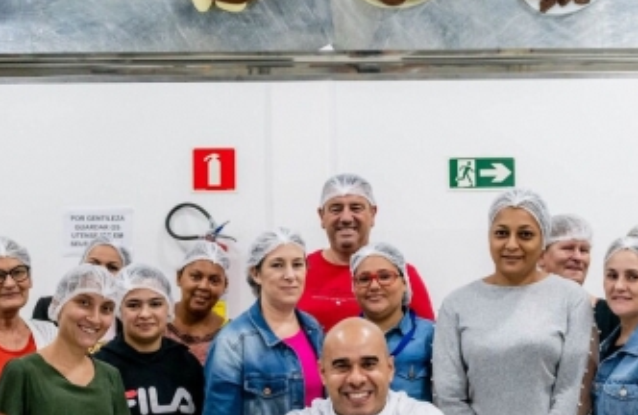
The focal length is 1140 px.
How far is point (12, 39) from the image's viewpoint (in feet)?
13.3

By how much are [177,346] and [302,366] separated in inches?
14.0

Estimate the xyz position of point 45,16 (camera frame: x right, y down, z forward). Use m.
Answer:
(-0.96, -0.67, 4.05)

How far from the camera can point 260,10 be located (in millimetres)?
3996

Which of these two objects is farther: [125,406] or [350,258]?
[350,258]

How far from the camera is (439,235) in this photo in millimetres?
3645

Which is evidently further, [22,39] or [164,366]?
[22,39]

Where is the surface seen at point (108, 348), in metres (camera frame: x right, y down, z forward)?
(-0.58, 0.39, 3.15)

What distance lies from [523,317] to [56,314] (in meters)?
1.25

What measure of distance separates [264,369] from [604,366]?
924 mm

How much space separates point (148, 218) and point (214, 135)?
1.10ft

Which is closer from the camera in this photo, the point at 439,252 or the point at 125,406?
the point at 125,406

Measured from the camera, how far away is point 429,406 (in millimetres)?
2749

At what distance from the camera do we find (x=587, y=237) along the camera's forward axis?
3591 millimetres

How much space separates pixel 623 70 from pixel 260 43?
6.25 ft

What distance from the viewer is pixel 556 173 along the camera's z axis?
3631mm

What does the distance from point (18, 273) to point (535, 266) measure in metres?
1.50

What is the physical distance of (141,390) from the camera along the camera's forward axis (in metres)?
3.11

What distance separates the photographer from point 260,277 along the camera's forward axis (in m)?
3.34

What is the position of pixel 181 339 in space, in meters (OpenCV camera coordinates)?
(-0.41, 0.40, 3.46)

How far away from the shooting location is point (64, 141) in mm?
3693
